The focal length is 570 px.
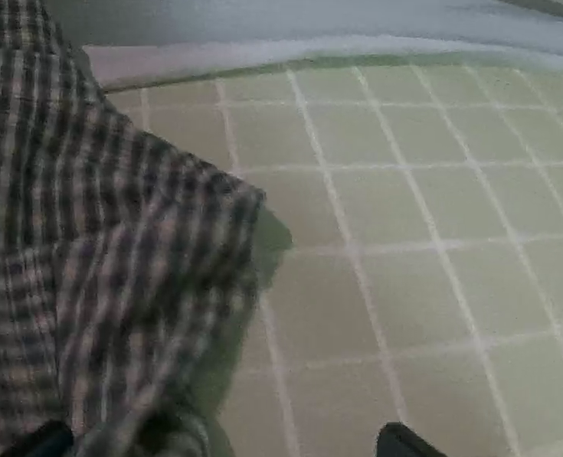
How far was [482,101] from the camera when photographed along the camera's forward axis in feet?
0.941

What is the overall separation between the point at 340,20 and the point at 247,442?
224 mm

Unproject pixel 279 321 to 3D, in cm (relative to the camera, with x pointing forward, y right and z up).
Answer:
(18.1, -0.1, -3.0)

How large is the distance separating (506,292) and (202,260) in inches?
4.40

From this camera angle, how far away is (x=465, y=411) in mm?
166

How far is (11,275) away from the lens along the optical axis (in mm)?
160

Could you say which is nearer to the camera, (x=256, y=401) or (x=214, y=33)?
(x=256, y=401)

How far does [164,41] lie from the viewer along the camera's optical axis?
0.900ft

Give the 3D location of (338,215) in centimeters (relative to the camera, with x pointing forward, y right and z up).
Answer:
(21.6, 2.2, 0.5)

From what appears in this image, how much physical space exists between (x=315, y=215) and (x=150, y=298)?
0.075 m

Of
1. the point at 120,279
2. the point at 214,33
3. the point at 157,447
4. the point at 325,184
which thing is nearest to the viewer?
the point at 157,447

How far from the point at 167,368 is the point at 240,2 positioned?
0.195 m

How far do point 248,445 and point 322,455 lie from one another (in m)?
0.021

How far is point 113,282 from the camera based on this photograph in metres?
0.169

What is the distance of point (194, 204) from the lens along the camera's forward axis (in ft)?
0.645

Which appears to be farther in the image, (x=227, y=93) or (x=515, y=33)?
(x=515, y=33)

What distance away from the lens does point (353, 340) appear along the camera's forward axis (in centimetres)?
18.0

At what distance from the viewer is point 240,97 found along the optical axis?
0.862 feet

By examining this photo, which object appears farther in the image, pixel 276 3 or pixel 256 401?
pixel 276 3

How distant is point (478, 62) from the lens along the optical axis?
314 mm

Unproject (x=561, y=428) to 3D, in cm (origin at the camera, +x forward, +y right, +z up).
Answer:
(16.5, 9.5, -6.3)

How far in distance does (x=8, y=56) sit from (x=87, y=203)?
8.0 centimetres

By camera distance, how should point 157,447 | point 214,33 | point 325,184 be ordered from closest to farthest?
point 157,447
point 325,184
point 214,33
